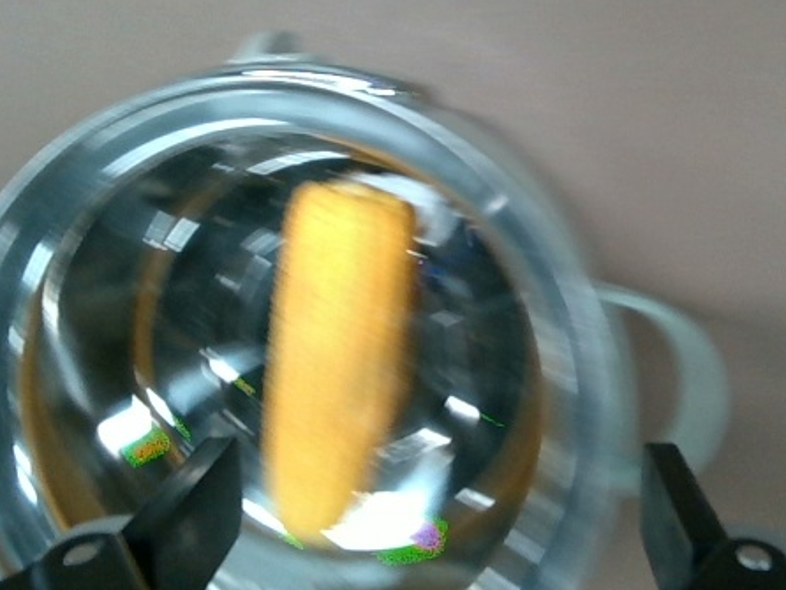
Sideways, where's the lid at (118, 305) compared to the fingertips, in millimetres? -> 147 mm left.
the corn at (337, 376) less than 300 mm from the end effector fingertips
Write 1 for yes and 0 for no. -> 1
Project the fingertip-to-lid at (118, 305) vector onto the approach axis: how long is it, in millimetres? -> 127 mm.
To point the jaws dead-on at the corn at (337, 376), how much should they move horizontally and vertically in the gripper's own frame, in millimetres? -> 53 mm left, 23 mm down.
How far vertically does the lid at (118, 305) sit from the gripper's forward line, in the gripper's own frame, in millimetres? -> 5 mm up.
